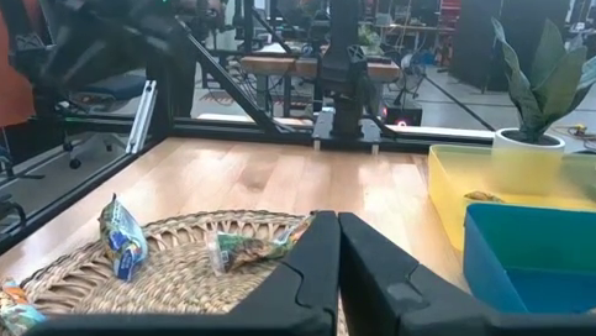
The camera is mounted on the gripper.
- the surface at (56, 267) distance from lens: 38.2 cm.
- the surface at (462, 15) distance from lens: 486.1 cm.
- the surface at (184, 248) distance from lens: 42.1 cm.
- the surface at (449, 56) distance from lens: 503.8 cm.
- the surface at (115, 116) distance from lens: 84.0 cm.
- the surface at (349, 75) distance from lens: 68.4 cm.
